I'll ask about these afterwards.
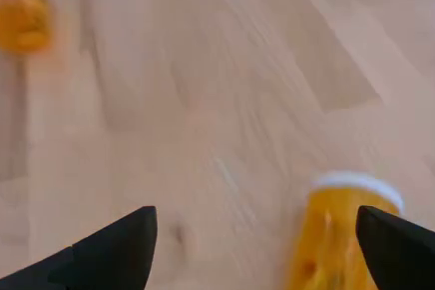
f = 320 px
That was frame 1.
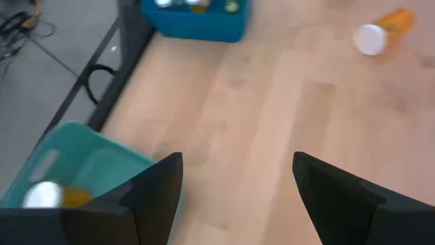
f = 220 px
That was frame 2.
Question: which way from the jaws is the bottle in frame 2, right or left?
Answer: right

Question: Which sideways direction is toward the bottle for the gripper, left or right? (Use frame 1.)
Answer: left

